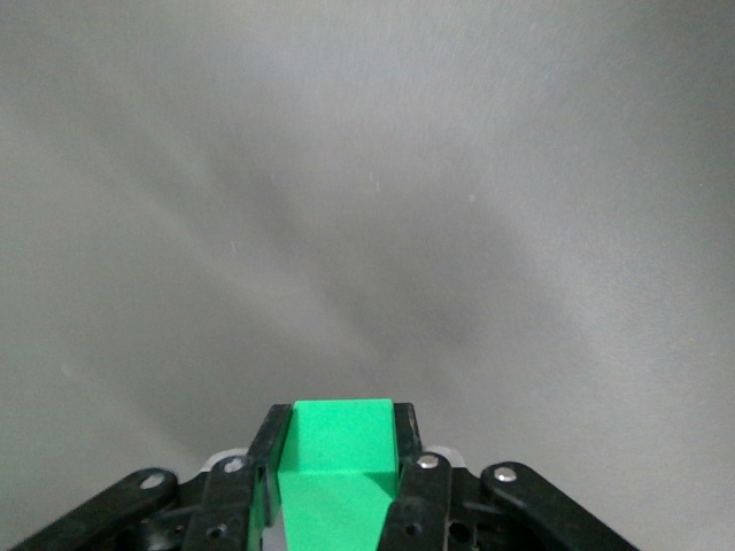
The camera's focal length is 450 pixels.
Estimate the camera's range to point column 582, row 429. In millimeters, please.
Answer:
282 mm
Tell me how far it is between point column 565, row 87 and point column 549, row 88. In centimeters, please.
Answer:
0.7 cm
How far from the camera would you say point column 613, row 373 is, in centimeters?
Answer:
26.3 cm
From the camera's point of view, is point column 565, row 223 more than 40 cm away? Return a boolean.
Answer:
False
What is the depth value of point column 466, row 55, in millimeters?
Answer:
204 mm
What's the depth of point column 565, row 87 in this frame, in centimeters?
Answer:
20.5 cm
